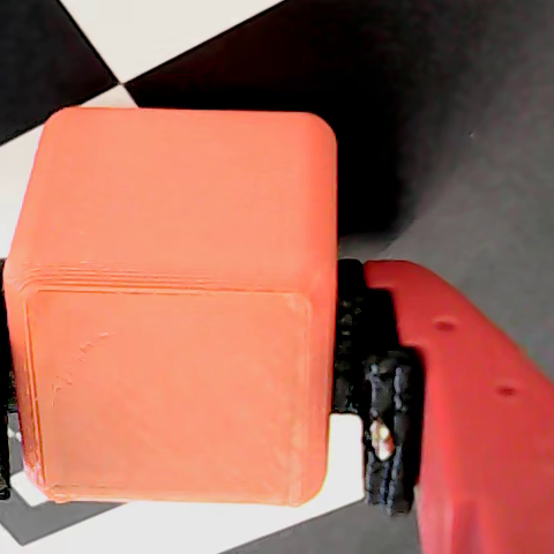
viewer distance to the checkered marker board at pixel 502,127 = 14 cm
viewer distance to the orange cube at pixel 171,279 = 10 cm
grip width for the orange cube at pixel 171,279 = 5 cm
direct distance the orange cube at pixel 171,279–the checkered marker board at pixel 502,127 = 7 cm
